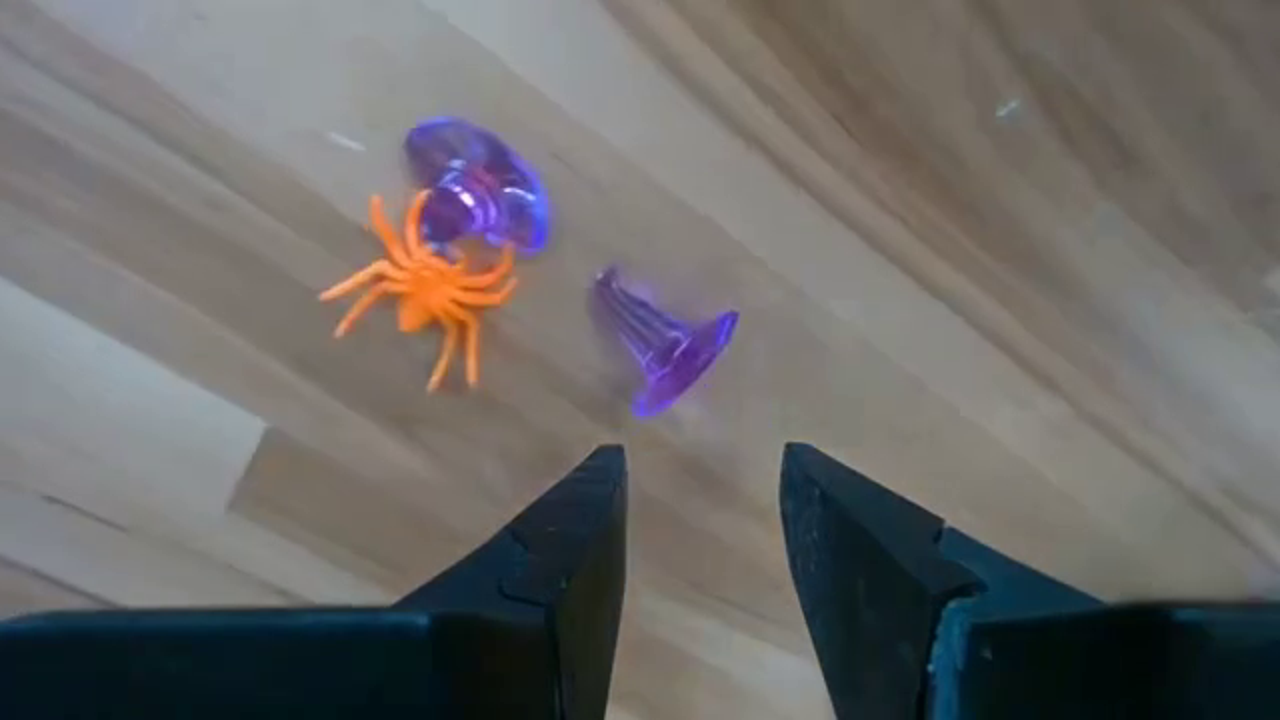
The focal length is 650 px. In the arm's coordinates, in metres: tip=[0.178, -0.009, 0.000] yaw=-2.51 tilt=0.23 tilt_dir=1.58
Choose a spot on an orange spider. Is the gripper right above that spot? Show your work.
Orange spider: pixel (433, 283)
Going straight down, the gripper lands at: (719, 423)
Gap right in the picture ≈ -0.050 m
Gap up in the picture ≈ 0.027 m
Picture right, in the arm's axes = (cos(yaw), sin(yaw)) = (cos(-2.51), sin(-2.51)) = (-0.807, -0.590)
Picture up, in the arm's axes = (-sin(yaw), cos(yaw)) = (0.590, -0.807)
Move = gap right × picture right + gap up × picture up = -0.050 × (-0.807, -0.590) + 0.027 × (0.590, -0.807) = (0.056, 0.008) m
Goal = tip + move = (0.178, -0.009) + (0.056, 0.008) = (0.234, -0.001) m
Length of the move = √(0.056² + 0.008²) = 0.057 m
Lined up (within 0.02 m)? 0.057 ≥ 0.02, so no
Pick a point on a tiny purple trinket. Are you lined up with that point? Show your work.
Tiny purple trinket: pixel (487, 201)
Going straight down, the gripper lands at: (719, 423)
Gap right in the picture ≈ -0.038 m
Gap up in the picture ≈ 0.041 m
Picture right, in the arm's axes = (cos(yaw), sin(yaw)) = (cos(-2.51), sin(-2.51)) = (-0.807, -0.590)
Picture up, in the arm's axes = (-sin(yaw), cos(yaw)) = (0.590, -0.807)
Move = gap right × picture right + gap up × picture up = -0.038 × (-0.807, -0.590) + 0.041 × (0.590, -0.807) = (0.055, -0.011) m
Goal = tip + move = (0.178, -0.009) + (0.055, -0.011) = (0.233, -0.020) m
Length of the move = √(0.055² + (-0.011)²) = 0.056 m
Lined up (within 0.02 m)? 0.056 ≥ 0.02, so no
